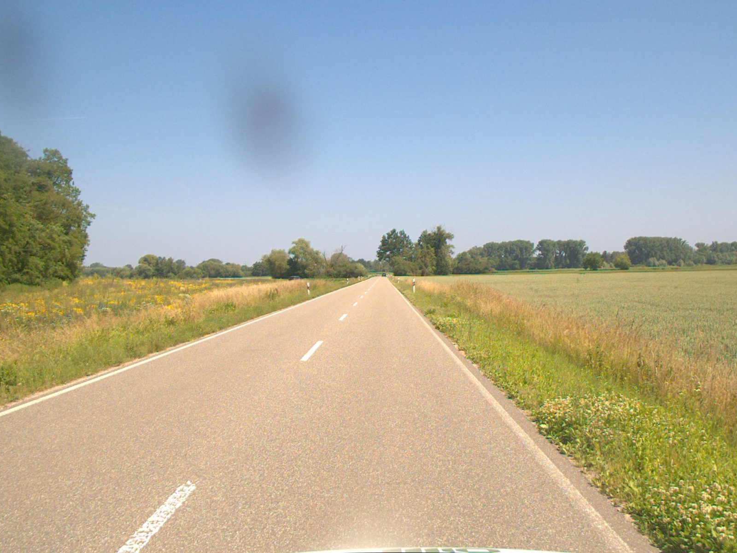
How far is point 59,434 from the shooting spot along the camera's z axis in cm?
733

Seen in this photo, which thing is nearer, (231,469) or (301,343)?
(231,469)

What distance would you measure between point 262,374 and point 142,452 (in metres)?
5.13

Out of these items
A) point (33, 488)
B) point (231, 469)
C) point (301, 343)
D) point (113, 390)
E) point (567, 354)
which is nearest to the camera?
point (33, 488)

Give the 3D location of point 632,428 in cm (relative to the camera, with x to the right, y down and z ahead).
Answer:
(233, 128, 649)

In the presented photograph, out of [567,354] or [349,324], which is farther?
[349,324]

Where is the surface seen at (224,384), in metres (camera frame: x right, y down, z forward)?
(-2.04, 1.45, 10.62)

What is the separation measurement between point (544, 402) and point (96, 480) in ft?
16.5

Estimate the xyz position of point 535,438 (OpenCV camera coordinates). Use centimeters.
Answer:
(158, 147, 702)

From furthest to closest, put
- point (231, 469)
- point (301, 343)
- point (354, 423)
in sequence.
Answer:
point (301, 343) → point (354, 423) → point (231, 469)

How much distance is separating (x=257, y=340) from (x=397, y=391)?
845 cm

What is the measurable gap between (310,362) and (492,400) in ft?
15.9

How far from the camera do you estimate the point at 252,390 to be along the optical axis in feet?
33.2

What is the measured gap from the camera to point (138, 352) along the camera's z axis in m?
14.3

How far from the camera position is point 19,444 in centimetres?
704

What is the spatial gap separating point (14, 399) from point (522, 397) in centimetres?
629

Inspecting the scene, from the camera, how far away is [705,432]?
5793 mm

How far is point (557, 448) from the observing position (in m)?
6.60

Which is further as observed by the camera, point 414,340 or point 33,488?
point 414,340

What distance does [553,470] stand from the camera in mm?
5826

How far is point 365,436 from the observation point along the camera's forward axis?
285 inches

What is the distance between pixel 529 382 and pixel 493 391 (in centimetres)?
75

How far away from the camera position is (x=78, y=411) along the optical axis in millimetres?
8538
